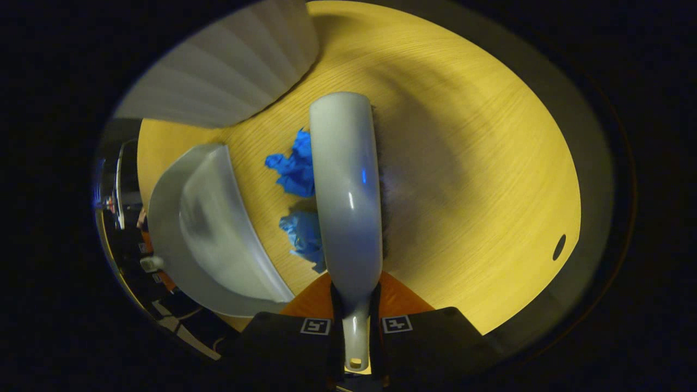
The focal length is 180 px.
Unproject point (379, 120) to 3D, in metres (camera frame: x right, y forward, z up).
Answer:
(0.024, 0.108, 0.073)

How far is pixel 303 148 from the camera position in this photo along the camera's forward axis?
111 mm

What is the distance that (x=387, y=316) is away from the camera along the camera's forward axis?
0.073m

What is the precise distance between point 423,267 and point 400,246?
3.6 cm

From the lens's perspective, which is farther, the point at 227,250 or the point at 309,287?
the point at 227,250

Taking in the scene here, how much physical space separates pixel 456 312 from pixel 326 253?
0.081 m

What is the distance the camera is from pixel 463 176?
114 mm

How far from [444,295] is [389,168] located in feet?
0.538

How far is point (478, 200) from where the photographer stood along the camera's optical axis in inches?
4.65

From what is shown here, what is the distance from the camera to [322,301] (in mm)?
91

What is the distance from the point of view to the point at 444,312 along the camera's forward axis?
0.208ft

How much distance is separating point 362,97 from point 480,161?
0.341ft

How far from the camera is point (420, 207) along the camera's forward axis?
0.127 m

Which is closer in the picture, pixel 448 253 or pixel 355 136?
pixel 355 136

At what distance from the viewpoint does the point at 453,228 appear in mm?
129

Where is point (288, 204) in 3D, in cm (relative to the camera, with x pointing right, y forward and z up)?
(-4.5, 14.0, 0.8)
